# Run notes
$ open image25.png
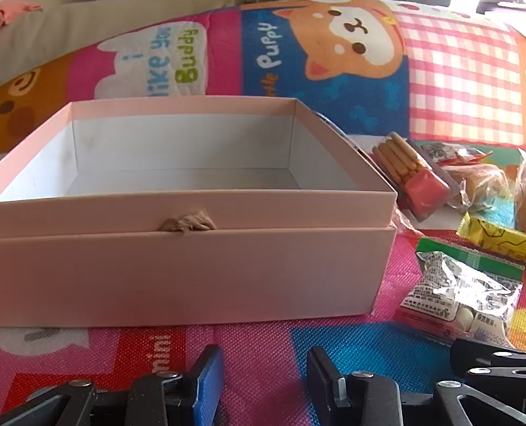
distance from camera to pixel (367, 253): 17.1 cm
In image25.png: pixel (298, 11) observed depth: 45.8 cm
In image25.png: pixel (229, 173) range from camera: 32.3 cm
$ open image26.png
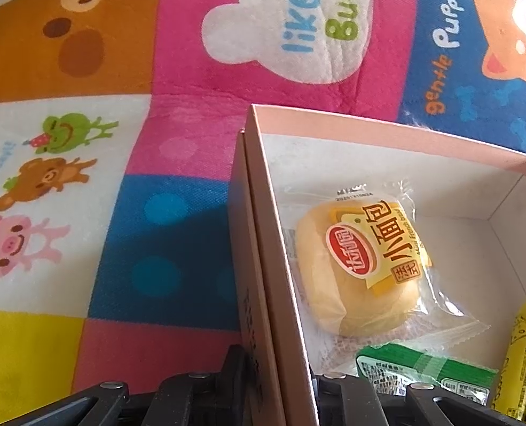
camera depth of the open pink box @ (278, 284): 11.2 cm
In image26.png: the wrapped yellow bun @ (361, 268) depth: 16.6 cm
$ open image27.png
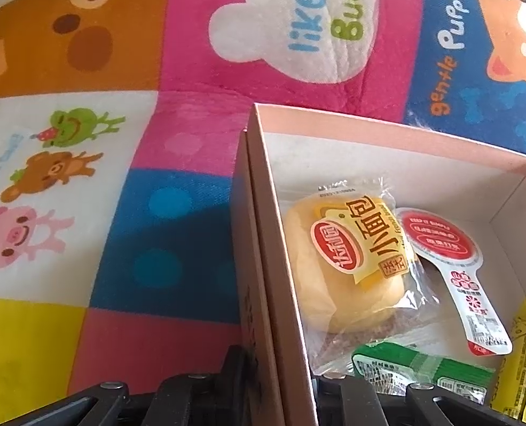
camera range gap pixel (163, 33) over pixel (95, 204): 6.6 cm
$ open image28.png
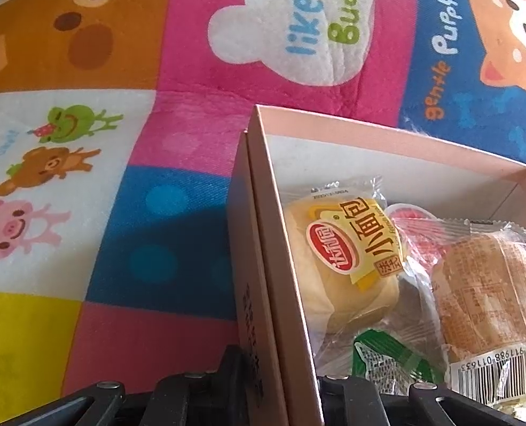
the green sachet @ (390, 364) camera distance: 14.1 cm
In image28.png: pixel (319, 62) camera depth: 30.0 cm
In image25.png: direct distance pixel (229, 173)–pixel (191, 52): 18.7 cm
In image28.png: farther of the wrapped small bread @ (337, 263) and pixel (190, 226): Pixel (190, 226)
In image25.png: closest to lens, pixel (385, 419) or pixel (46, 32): Pixel (385, 419)
